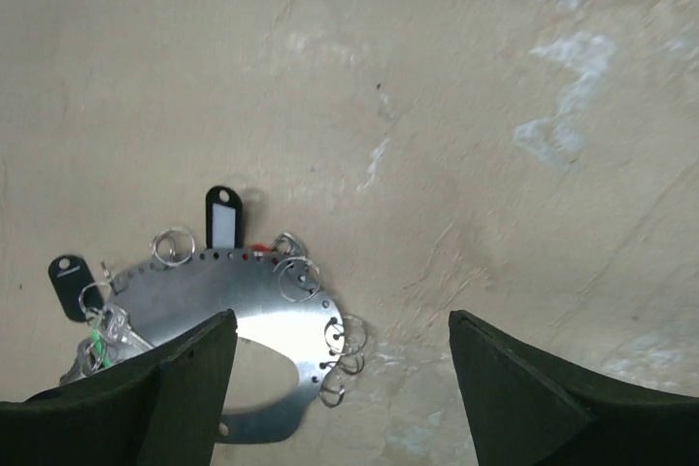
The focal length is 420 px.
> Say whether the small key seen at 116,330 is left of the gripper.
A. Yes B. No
A
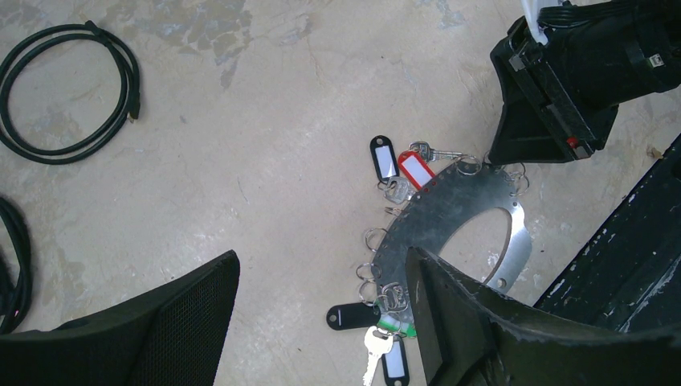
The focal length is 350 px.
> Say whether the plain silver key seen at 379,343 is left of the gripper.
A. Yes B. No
B
